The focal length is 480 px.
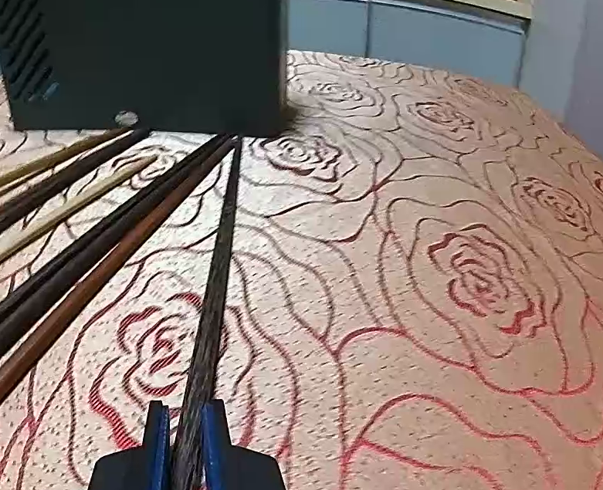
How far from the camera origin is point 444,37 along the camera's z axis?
1024 millimetres

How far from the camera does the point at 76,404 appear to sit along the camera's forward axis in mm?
128

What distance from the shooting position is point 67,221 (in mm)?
213

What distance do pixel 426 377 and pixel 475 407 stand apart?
0.021m

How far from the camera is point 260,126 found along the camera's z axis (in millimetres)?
308

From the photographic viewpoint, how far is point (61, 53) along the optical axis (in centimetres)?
28.1

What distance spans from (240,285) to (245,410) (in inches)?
2.32

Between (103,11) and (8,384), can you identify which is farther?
(103,11)

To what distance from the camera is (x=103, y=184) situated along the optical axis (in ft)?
0.778

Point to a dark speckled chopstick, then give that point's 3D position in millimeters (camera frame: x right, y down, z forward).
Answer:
(218, 274), at (-33, 12, 188)

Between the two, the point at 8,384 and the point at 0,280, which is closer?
the point at 8,384

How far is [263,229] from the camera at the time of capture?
218mm

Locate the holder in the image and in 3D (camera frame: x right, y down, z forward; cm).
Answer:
(144, 42), at (-9.4, -13.4, 27.6)

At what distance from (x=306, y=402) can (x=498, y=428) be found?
0.217 feet

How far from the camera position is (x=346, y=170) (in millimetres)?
279

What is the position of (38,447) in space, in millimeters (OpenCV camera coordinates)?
(-74, 59, 113)

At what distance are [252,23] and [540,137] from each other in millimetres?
284

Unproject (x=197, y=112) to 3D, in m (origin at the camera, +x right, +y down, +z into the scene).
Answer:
(-0.066, -0.090, 0.305)

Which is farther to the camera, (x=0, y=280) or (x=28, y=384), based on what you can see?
(x=0, y=280)
